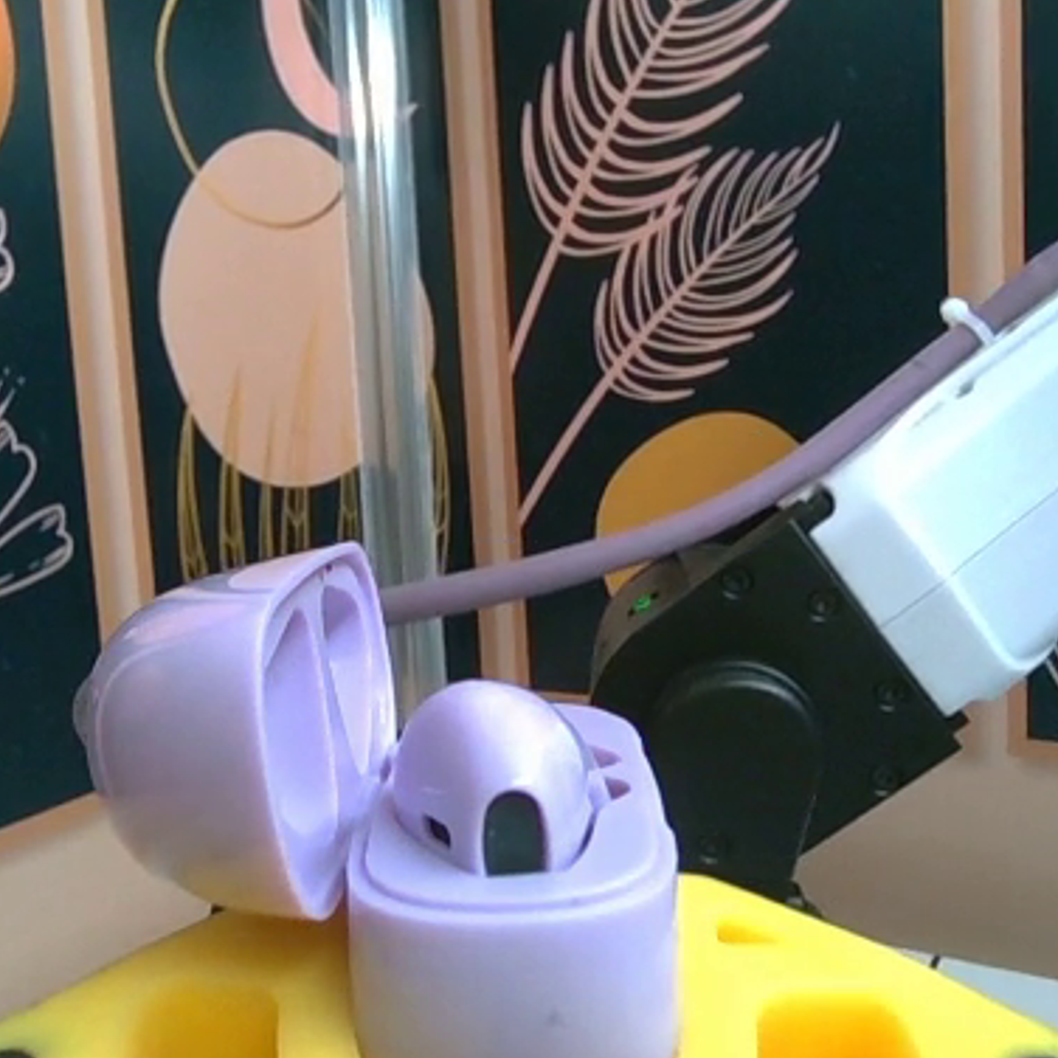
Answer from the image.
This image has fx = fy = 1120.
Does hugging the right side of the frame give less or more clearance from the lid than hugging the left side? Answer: more
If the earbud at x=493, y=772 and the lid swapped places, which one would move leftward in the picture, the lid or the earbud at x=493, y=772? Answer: the earbud
